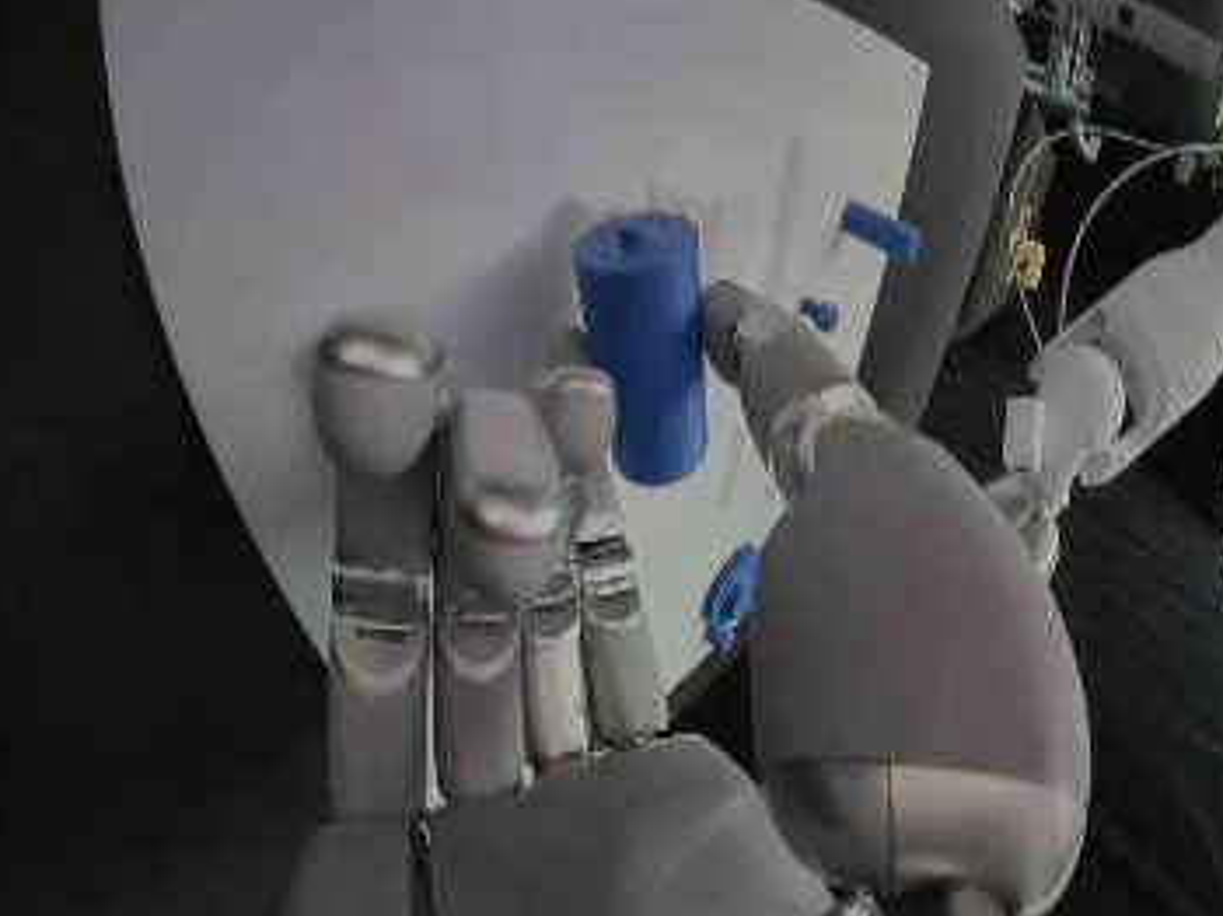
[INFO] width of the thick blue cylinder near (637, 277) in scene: 3.0 cm
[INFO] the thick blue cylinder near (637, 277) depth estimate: 11.2 cm
